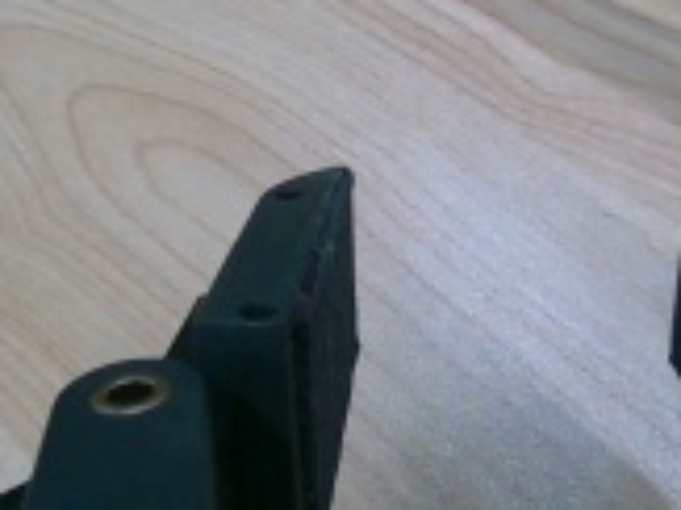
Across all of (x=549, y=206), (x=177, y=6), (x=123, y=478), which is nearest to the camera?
(x=123, y=478)

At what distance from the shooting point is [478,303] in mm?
136

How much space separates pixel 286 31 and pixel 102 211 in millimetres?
51

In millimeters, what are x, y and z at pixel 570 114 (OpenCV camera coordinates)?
(41, -25, 156)

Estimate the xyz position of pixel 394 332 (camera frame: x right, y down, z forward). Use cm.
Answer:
(0.8, 1.1, 13.5)

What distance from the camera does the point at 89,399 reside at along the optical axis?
2.77 inches

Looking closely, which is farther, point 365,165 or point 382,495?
point 365,165

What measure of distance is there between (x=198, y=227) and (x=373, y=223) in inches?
1.14

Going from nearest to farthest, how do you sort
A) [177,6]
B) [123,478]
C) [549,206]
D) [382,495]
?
[123,478]
[382,495]
[549,206]
[177,6]

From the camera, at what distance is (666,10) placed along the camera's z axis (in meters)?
0.168

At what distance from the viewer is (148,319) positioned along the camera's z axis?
0.469 feet

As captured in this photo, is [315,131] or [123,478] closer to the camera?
[123,478]

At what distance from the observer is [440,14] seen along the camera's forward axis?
176 mm

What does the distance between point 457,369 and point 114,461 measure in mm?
74

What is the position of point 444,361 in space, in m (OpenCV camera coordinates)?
(0.015, 0.015, 0.131)

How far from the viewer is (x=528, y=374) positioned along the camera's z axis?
12.8 cm

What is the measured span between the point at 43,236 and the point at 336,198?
7.7 cm

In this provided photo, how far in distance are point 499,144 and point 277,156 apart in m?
0.038

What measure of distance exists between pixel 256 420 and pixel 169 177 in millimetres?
92

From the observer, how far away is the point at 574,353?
0.129 m

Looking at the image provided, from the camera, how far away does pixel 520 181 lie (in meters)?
0.148

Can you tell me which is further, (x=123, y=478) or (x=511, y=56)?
(x=511, y=56)

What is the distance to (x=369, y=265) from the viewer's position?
0.143 meters
